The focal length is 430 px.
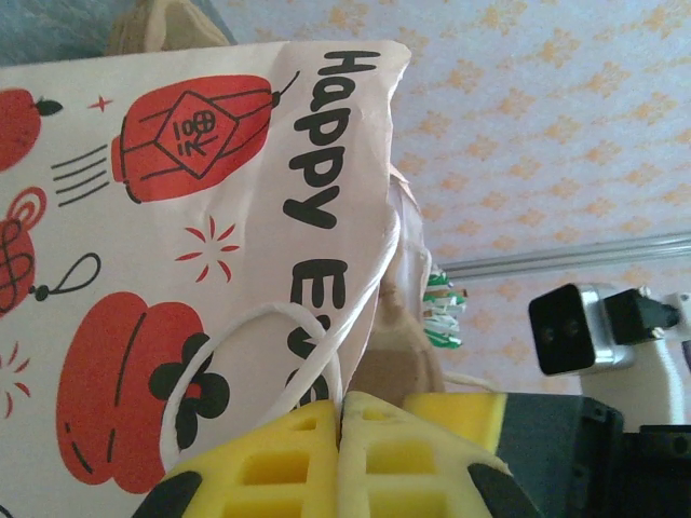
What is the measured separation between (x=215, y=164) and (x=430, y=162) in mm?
662

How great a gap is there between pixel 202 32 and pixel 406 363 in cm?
36.6

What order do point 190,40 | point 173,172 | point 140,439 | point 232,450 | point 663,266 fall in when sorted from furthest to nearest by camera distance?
1. point 663,266
2. point 190,40
3. point 173,172
4. point 140,439
5. point 232,450

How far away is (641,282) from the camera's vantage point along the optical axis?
838 millimetres

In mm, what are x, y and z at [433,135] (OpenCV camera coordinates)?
(157, -209, 712)

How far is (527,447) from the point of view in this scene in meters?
0.15

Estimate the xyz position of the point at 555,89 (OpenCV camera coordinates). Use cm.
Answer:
(31.3, -24.9, 61.2)

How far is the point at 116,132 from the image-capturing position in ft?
0.52

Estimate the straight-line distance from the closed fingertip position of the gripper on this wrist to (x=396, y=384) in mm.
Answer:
82

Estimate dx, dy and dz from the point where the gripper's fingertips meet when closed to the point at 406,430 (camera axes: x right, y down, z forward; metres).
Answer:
(0.010, -0.005, -0.020)

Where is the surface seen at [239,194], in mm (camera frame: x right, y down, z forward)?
(-34, -22, 143)

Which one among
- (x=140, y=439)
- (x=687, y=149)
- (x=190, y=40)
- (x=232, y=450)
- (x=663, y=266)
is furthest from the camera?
(x=663, y=266)

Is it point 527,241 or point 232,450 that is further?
point 527,241

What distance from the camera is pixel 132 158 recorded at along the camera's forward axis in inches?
6.03

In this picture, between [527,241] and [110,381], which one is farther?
[527,241]

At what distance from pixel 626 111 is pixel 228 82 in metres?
0.68

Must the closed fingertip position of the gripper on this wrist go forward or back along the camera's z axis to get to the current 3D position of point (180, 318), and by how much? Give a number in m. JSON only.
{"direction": "forward", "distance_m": 0.037}

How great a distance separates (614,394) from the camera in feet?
0.63

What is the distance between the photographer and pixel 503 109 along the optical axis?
0.65 metres

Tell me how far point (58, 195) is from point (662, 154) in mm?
831

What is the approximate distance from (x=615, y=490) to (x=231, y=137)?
192 millimetres

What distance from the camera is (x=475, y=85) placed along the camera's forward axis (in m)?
0.62

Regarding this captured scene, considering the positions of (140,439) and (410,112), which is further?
(410,112)

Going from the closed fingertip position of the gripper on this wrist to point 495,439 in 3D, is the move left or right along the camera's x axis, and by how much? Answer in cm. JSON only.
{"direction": "right", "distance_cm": 5.4}

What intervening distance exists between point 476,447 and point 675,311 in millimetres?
176

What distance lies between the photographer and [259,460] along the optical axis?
0.231 feet

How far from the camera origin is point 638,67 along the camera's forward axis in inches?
22.50
